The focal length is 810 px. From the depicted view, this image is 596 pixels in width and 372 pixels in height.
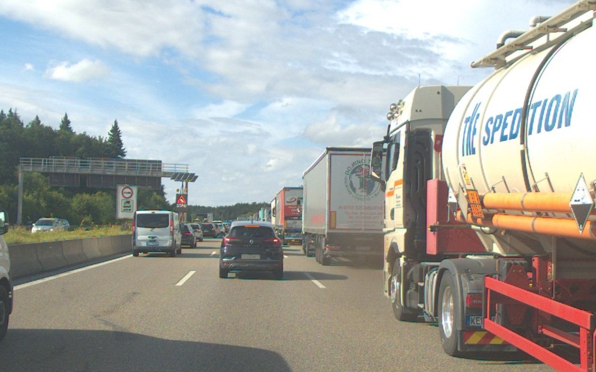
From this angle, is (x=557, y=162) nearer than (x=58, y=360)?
Yes

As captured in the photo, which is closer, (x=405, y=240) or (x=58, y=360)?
(x=58, y=360)

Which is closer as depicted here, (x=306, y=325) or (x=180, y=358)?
(x=180, y=358)

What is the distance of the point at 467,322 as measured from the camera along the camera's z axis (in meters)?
9.08

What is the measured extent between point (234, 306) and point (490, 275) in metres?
7.25

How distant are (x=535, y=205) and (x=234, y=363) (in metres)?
3.66

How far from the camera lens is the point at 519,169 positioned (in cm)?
811

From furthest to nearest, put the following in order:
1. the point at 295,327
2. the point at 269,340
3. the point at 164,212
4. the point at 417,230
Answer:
the point at 164,212 > the point at 417,230 > the point at 295,327 > the point at 269,340

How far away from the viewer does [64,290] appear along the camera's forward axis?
715 inches

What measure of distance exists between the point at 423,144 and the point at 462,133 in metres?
2.68

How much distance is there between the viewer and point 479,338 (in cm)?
911

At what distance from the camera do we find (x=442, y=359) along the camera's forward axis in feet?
30.3

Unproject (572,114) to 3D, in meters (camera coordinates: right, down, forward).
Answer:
(2.21, -0.54, 6.66)

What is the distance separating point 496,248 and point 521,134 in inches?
115

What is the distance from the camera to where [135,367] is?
8.54m

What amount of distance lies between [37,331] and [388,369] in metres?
5.16

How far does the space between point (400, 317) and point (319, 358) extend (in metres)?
4.07

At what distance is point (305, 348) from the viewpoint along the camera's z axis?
9990 mm

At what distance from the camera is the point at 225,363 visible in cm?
870

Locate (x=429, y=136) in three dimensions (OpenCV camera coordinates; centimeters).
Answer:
(203, -73, 1266)

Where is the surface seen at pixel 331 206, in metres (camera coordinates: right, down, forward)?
(1.14, 0.67, 27.98)

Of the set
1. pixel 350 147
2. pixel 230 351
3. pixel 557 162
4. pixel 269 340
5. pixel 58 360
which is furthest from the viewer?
pixel 350 147

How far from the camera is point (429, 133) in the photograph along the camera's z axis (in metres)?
12.7
